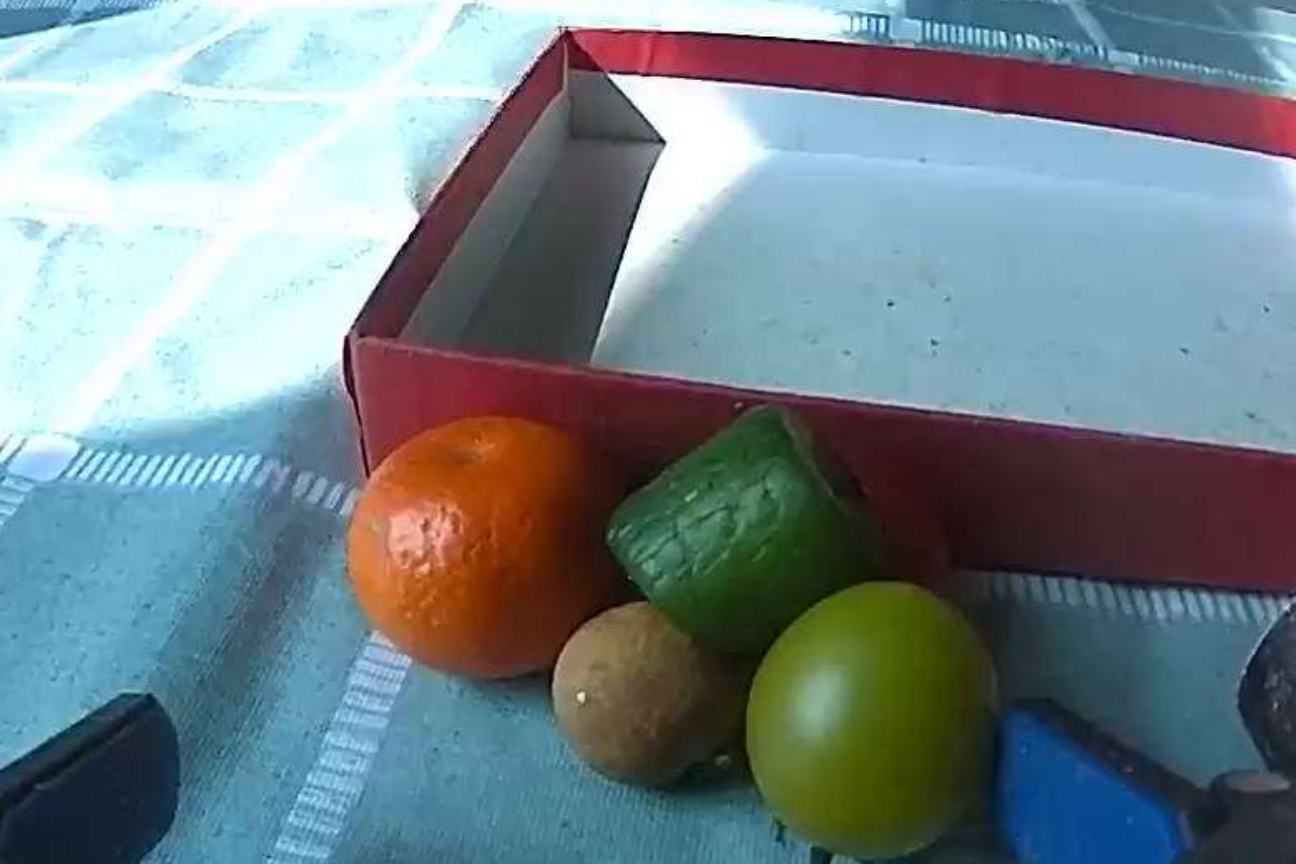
Input: Estimate how far from the lens the shallow red box located at [1142, 331] is. (Unit: mm)
Output: 277 mm or so.
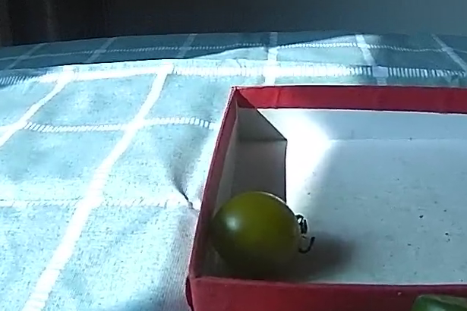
Input: Estimate how far from the lens the dark green tomato located at [256, 228] is. (Unit: mm)
Output: 218 mm or so.
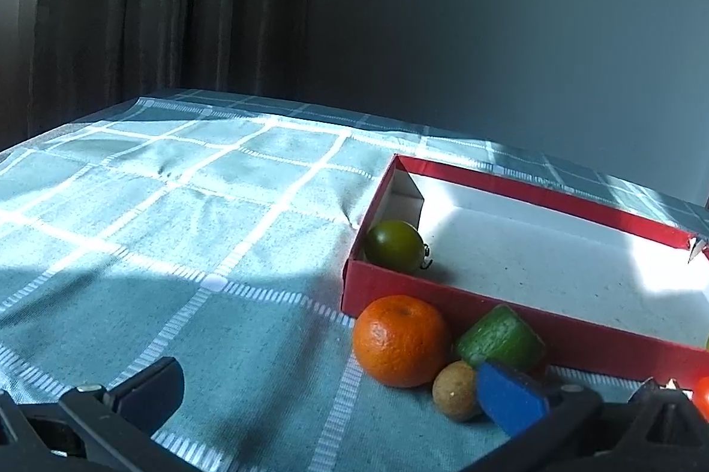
Input: Estimate how far from the lens the small brown round fruit located at [455, 385] is. (Unit: mm)
Output: 172 mm or so.
